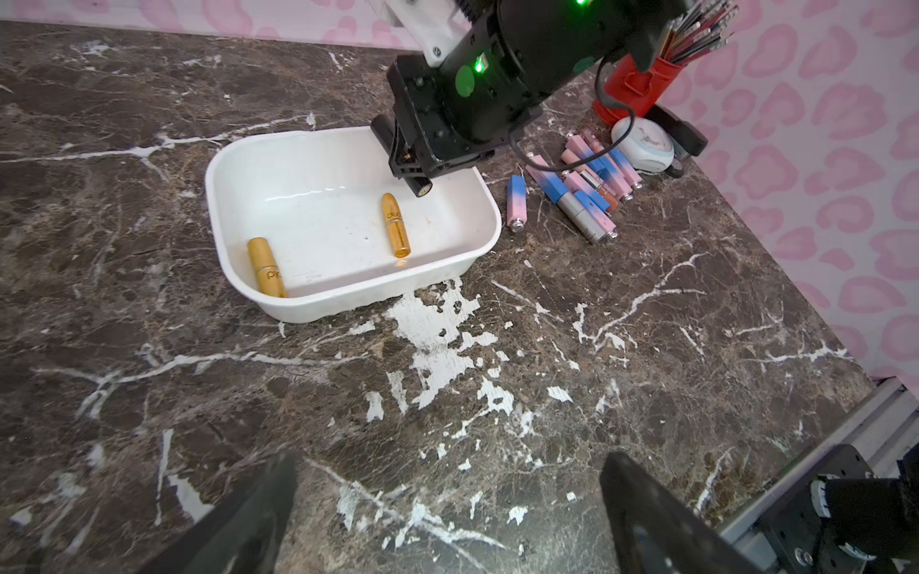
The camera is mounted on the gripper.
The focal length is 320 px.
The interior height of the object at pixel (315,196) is 6.3 centimeters.
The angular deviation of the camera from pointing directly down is 33 degrees.
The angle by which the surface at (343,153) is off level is 84 degrees.
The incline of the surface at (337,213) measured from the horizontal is 1 degree.
